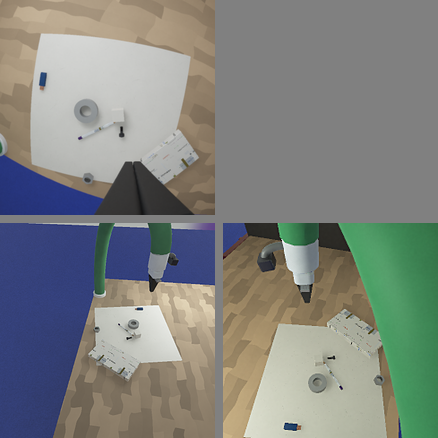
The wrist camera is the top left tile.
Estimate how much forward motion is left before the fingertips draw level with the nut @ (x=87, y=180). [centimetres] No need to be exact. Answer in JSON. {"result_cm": 30}
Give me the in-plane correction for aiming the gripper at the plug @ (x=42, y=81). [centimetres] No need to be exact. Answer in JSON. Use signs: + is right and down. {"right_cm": -23, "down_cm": -8}
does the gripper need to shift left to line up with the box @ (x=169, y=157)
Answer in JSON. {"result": false}
